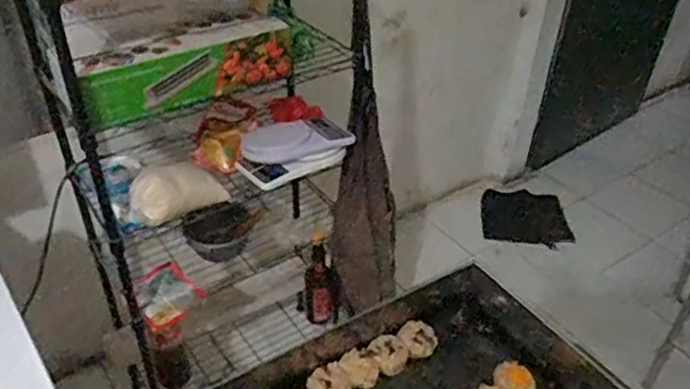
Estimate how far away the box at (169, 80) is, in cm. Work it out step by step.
Edges: (82, 96), (289, 37)
True span ≈ 36.9 cm
Span in pixels = sqrt((289 - 82)^2 + (96 - 37)^2) = 215 px
Focal length ≈ 630 px
Depth = focal length * true span / span in pixels = 630 * 36.9 / 215 = 108.1 cm
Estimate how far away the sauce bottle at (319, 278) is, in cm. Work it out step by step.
Edges: (321, 232), (321, 324)
True span ≈ 23.2 cm
Span in pixels = 324 - 232 = 92 px
Depth = focal length * true span / span in pixels = 630 * 23.2 / 92 = 158.9 cm
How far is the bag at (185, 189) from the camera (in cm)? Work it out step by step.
Edges: (130, 210), (217, 180)
True span ≈ 17.0 cm
Span in pixels = sqrt((217 - 130)^2 + (210 - 180)^2) = 92 px
Depth = focal length * true span / span in pixels = 630 * 17.0 / 92 = 116.4 cm
